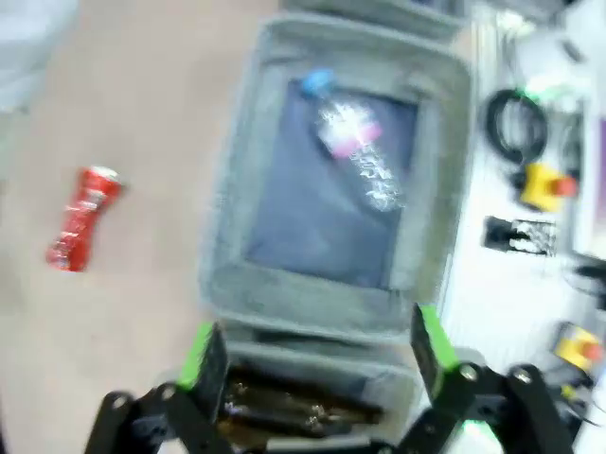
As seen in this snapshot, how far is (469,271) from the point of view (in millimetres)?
557

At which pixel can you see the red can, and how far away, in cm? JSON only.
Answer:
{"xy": [83, 219], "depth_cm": 31.7}

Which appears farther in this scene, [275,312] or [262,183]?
[262,183]

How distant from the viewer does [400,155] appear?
387 millimetres

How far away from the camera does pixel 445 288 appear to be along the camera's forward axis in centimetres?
29.4

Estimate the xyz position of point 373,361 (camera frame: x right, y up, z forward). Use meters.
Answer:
(0.069, -0.128, 0.317)

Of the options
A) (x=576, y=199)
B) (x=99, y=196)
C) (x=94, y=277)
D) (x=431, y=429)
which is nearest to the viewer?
(x=431, y=429)

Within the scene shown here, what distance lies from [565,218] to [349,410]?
1.972 feet

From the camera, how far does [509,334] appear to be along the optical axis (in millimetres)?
568

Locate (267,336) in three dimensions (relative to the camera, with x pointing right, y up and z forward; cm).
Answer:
(-3.9, -11.2, 35.7)

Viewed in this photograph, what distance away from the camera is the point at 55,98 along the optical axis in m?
0.347

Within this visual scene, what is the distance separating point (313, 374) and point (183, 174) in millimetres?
272

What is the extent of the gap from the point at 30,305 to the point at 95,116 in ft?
0.848

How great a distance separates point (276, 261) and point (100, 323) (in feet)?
0.754

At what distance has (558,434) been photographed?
0.059 m

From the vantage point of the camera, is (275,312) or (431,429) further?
(275,312)

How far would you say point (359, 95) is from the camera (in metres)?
0.384

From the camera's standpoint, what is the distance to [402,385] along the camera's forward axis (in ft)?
1.165
